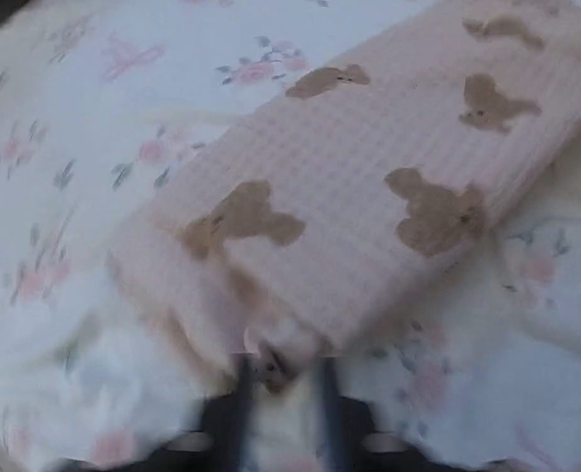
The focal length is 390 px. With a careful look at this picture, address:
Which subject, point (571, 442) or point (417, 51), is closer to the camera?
point (571, 442)

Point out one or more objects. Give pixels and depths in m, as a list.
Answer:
- floral bedsheet (41,130): 0.241 m

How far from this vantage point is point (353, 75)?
20.2cm

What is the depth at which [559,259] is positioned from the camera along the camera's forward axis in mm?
186

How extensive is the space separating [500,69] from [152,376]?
0.260m

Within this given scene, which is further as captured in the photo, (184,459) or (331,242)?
(331,242)

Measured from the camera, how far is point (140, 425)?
165mm

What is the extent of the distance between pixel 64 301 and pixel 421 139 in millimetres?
217

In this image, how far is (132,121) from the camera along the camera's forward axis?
236 millimetres

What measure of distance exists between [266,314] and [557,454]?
7.07 inches

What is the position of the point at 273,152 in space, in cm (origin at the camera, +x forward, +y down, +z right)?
(19.0, -4.2, -0.8)

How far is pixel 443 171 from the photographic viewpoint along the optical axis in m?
0.175

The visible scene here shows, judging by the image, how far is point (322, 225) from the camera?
0.173 m

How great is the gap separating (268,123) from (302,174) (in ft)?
0.119

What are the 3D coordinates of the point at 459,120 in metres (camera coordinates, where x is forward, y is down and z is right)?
(0.184, -0.062, 0.088)

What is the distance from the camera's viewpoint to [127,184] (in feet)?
0.723

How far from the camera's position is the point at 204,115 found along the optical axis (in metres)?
0.233

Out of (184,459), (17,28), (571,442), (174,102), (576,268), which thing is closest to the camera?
(184,459)
